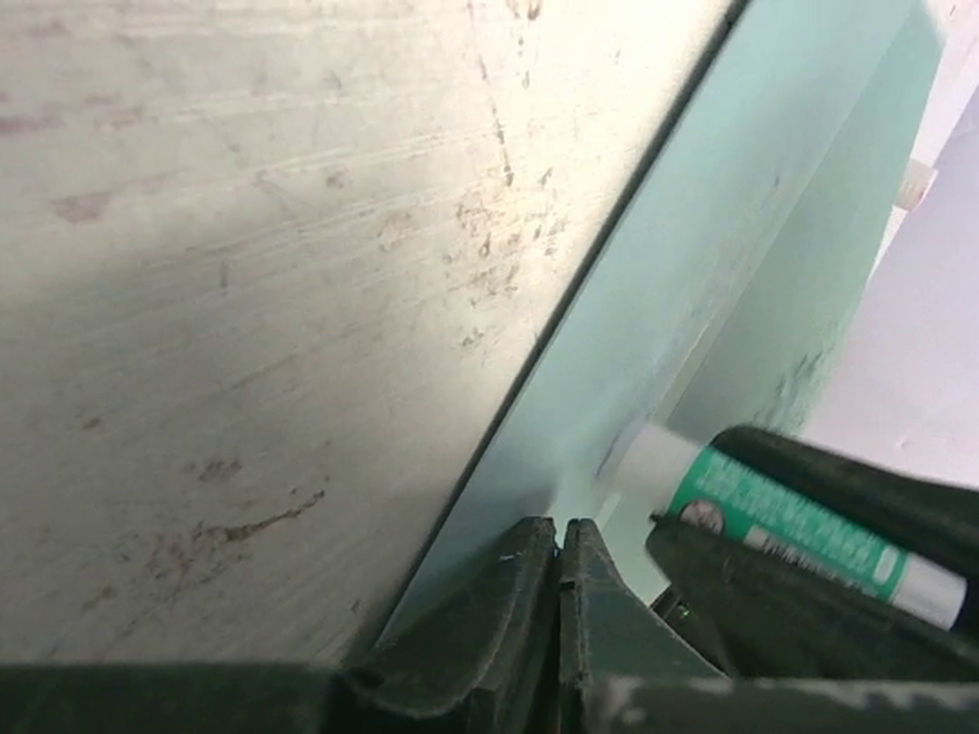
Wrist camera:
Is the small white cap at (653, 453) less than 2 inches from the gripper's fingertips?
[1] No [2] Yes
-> [2] Yes
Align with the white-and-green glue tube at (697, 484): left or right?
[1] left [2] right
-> [2] right
